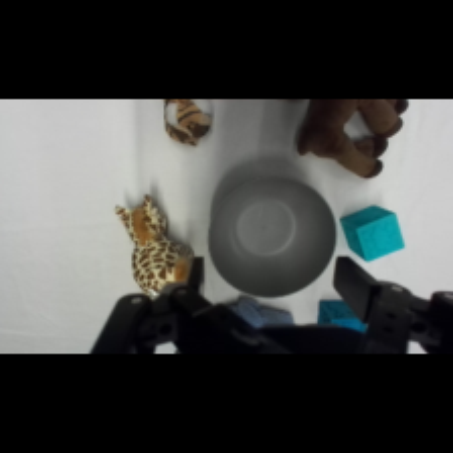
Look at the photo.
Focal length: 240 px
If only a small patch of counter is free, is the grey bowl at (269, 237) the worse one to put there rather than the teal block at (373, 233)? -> Yes.
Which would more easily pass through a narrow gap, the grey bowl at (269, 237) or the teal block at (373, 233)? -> The teal block.
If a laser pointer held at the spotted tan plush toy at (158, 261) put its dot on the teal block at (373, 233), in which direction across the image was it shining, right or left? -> Right.
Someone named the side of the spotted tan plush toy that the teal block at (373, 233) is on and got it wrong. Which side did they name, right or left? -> Left.
